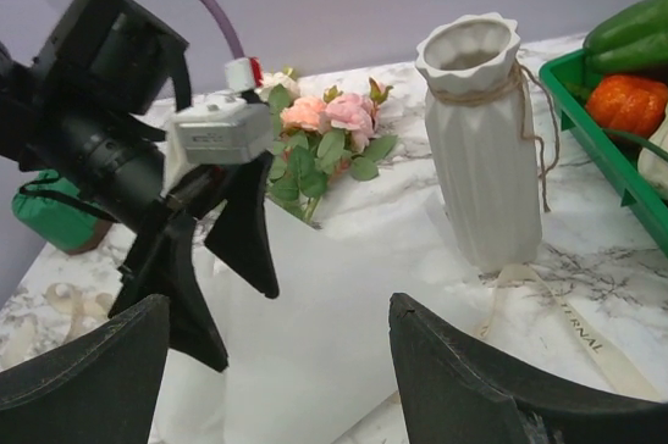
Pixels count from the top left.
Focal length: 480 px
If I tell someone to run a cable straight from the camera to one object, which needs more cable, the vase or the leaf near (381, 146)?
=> The leaf
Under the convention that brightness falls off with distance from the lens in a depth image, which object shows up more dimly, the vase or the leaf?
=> The leaf
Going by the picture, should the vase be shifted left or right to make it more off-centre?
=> Right
